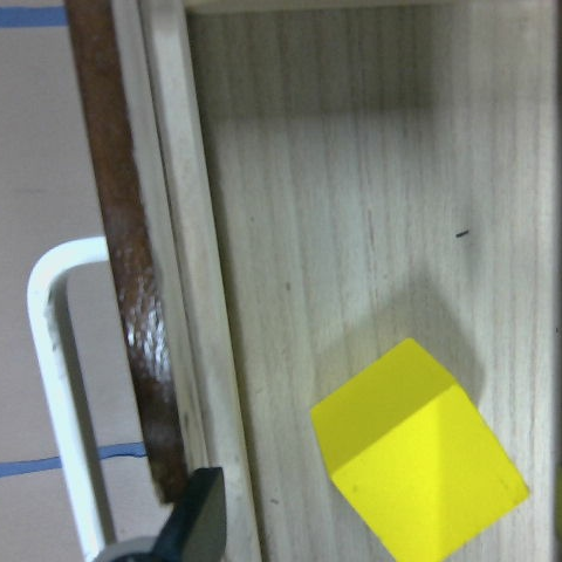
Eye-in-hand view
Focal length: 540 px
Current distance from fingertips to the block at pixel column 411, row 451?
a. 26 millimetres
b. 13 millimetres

b. 13 millimetres

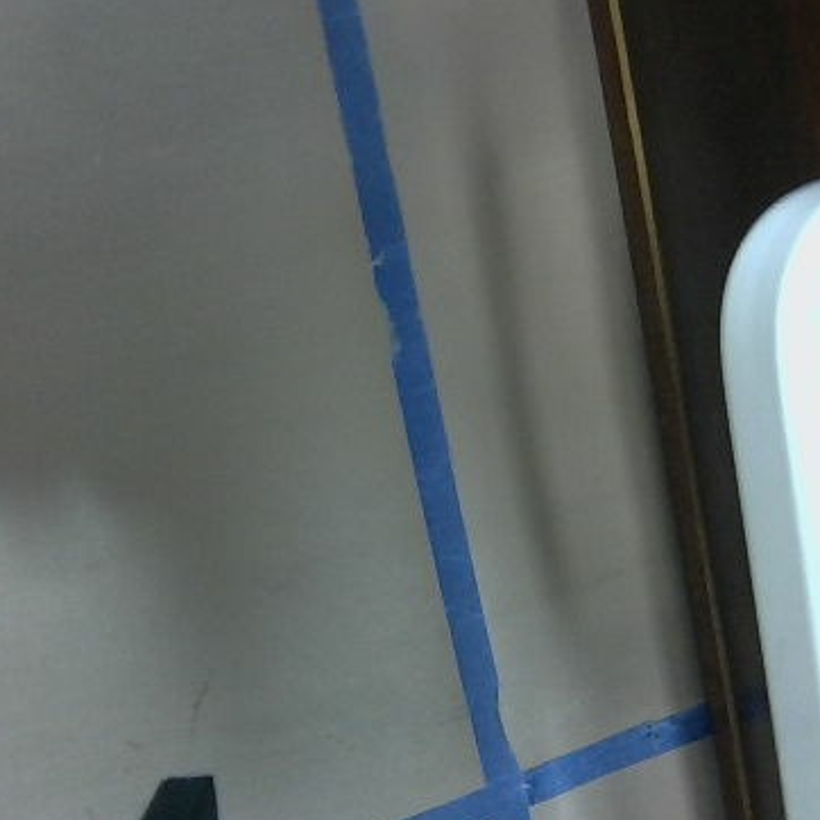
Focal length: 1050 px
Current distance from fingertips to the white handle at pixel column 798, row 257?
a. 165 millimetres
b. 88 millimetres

b. 88 millimetres

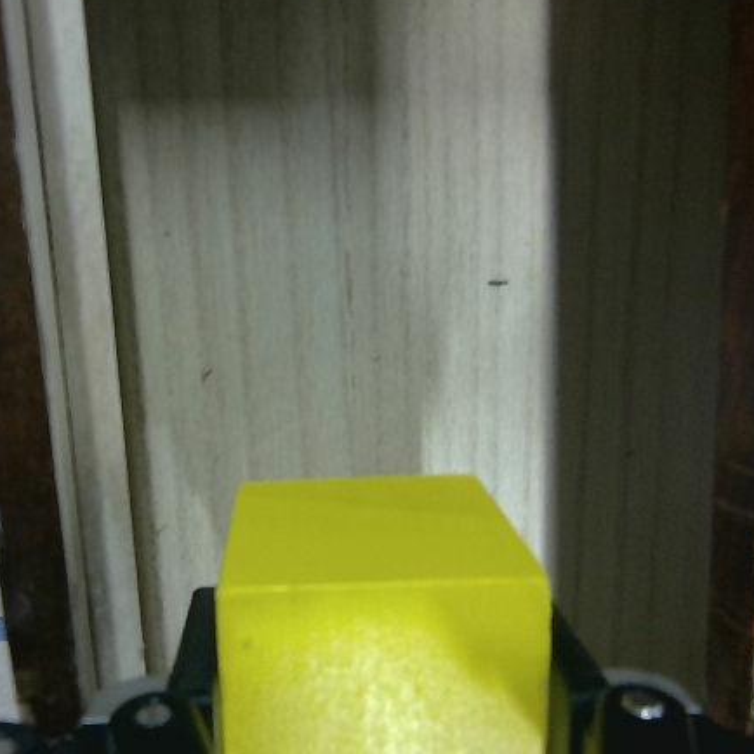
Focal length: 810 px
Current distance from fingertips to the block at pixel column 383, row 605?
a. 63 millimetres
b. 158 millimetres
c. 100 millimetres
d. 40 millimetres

d. 40 millimetres

